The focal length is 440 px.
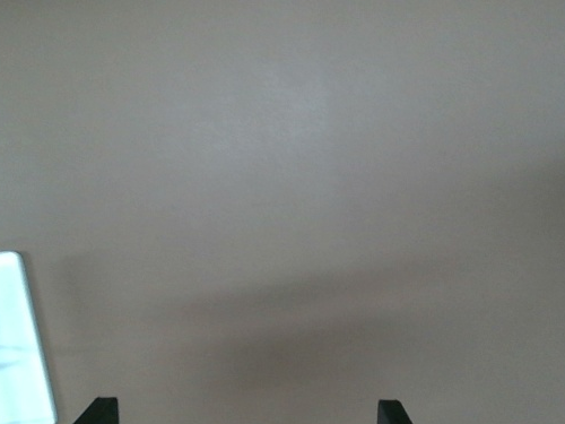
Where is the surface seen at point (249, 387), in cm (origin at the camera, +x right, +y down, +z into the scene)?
(-4.3, 22.7, 55.3)

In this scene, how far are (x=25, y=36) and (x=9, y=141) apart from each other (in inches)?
4.95

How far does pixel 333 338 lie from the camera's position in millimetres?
547

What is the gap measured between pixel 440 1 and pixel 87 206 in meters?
0.48

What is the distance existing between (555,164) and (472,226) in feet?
0.40

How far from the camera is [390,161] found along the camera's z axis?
0.53 meters

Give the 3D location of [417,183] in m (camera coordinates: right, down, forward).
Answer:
(0.163, -0.033, 0.532)

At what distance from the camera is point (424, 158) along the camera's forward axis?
1.738 feet

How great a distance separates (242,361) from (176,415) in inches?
4.58

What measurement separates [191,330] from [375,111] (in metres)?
0.35

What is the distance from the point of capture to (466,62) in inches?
20.53

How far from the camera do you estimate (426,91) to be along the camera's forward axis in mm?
524

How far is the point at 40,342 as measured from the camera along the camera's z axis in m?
0.55

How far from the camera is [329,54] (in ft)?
1.72

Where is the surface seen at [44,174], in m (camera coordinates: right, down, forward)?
(-0.294, -0.046, 0.538)

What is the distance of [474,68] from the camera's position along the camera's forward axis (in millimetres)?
522

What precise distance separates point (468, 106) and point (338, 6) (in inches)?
7.55

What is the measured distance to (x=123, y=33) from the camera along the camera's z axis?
525mm
